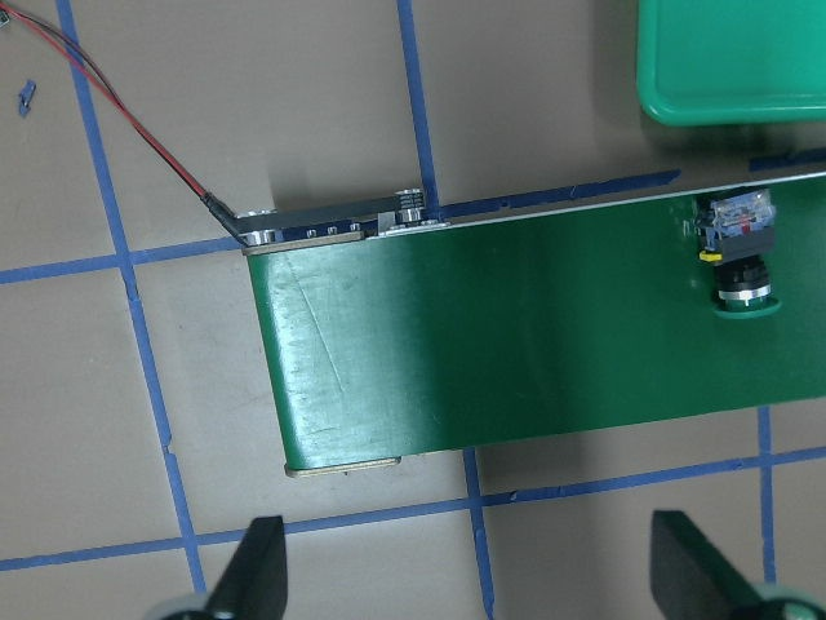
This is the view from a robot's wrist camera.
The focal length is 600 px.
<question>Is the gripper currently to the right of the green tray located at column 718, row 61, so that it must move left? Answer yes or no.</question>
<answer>No.</answer>
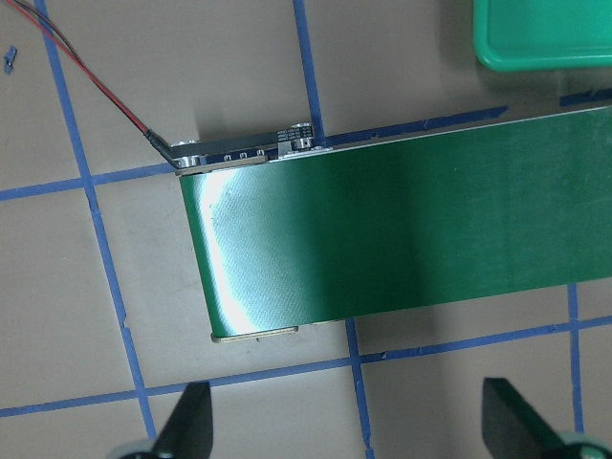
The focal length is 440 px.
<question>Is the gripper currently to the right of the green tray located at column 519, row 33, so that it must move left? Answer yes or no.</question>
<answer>No.</answer>
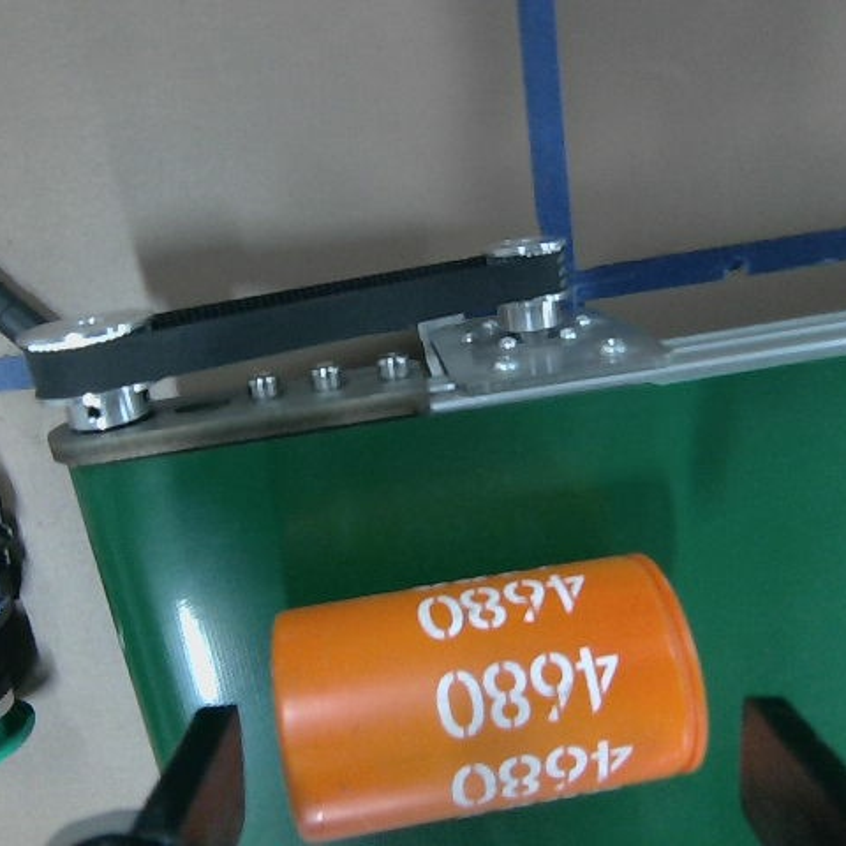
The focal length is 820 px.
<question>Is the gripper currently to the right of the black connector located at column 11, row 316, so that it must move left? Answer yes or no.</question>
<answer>Yes.</answer>
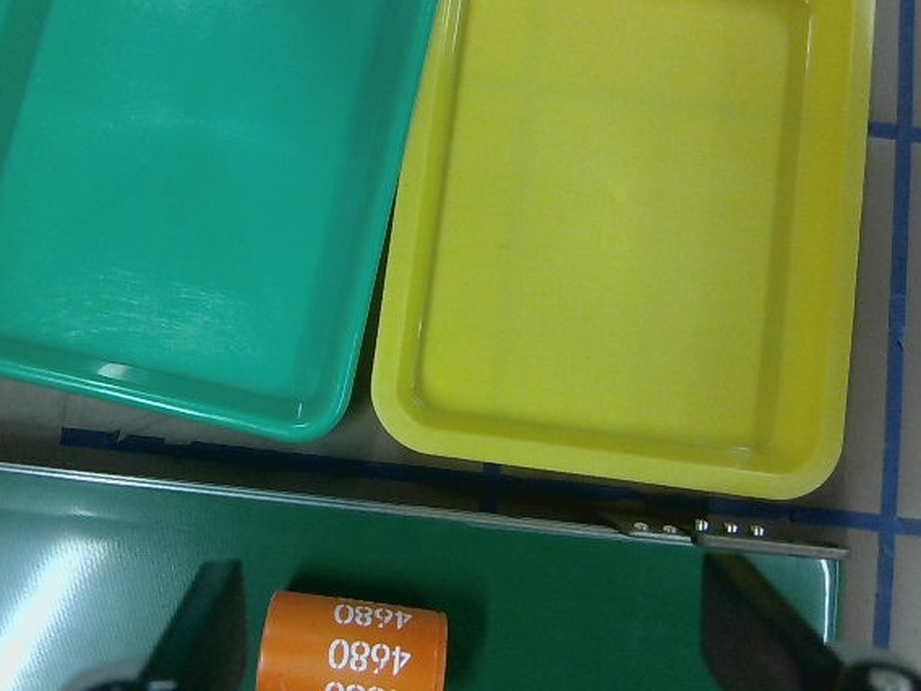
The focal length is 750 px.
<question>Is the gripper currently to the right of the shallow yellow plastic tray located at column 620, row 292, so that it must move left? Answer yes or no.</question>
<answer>No.</answer>
